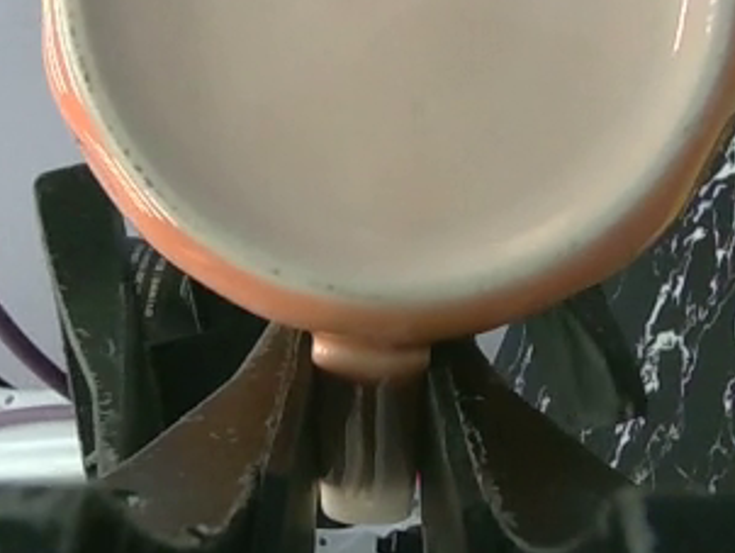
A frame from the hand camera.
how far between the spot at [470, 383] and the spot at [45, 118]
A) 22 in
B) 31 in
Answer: B
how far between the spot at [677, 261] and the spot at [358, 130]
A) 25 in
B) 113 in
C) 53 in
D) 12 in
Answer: A
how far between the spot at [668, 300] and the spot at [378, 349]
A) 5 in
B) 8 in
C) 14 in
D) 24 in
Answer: D
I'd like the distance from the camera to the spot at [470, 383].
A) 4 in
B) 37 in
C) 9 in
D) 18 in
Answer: A
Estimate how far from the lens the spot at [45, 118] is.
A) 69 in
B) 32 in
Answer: B
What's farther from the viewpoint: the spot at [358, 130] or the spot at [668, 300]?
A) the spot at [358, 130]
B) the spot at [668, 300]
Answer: B
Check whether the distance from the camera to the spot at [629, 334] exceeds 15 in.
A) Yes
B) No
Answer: A
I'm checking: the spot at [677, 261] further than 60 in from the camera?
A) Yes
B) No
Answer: B
